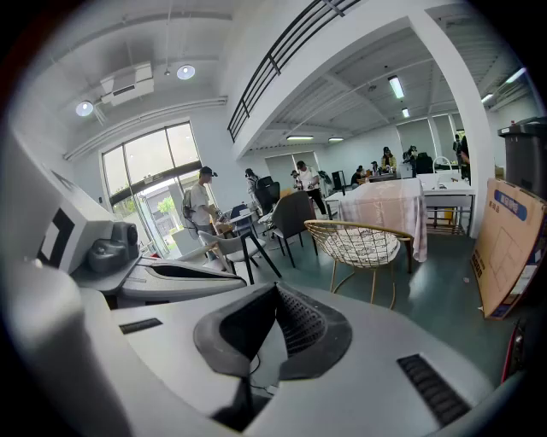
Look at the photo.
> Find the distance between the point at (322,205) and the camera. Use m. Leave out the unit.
2.94
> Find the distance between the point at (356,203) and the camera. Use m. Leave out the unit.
0.89
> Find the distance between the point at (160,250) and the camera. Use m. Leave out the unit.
3.45
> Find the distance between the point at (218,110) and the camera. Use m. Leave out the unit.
3.64
